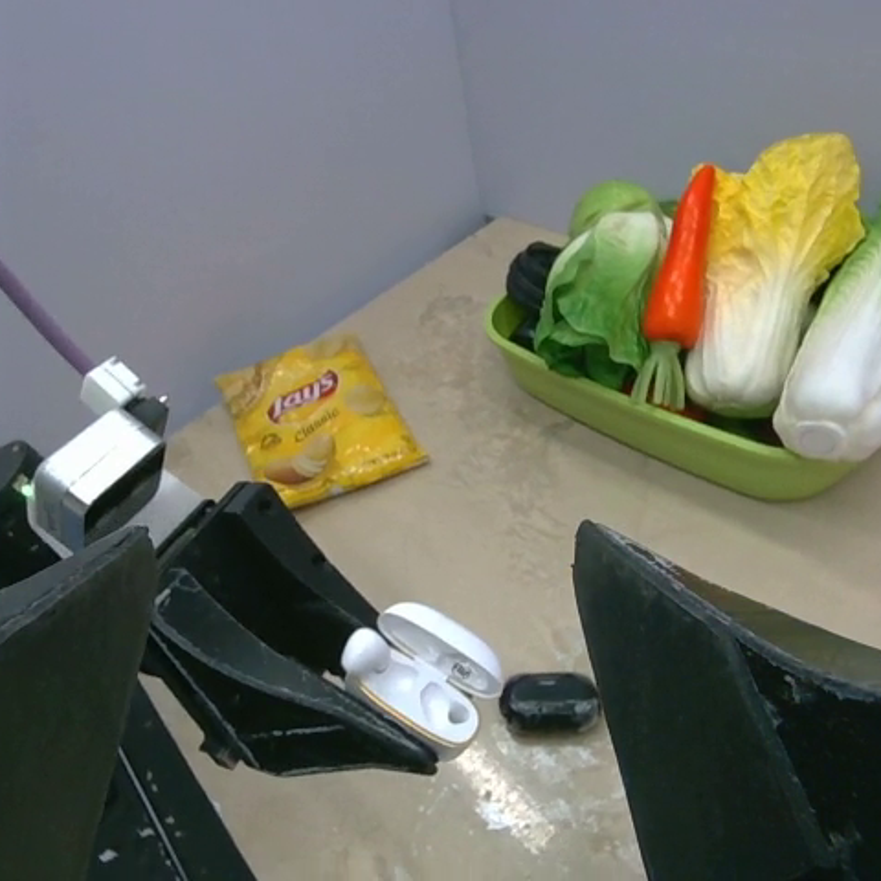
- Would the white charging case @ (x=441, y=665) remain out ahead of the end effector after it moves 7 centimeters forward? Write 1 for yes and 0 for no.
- 0
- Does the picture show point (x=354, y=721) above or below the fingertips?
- below
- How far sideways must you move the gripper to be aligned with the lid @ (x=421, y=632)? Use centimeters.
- 2.1 centimeters right
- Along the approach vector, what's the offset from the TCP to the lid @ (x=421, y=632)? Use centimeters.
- 3.8 centimeters
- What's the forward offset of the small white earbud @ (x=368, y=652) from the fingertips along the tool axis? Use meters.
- 0.030 meters
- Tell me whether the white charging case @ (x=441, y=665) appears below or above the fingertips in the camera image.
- below
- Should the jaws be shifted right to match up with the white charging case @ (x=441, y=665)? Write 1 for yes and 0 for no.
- 1
